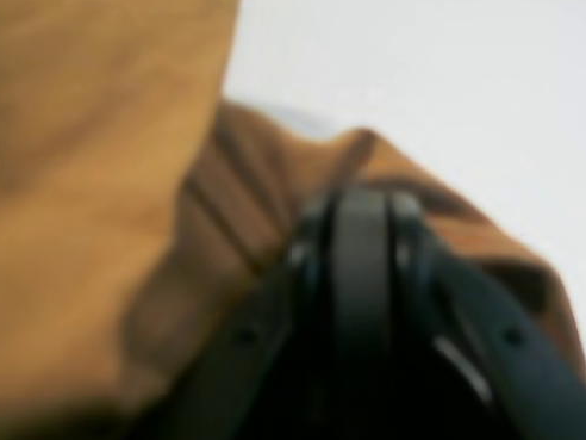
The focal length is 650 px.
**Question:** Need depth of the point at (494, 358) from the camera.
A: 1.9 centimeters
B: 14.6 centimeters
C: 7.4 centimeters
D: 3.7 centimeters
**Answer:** C

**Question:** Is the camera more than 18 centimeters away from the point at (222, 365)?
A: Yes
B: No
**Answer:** B

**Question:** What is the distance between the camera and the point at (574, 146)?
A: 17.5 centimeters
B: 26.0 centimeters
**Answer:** A

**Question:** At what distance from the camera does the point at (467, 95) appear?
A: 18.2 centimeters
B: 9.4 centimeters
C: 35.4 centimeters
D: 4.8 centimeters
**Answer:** A

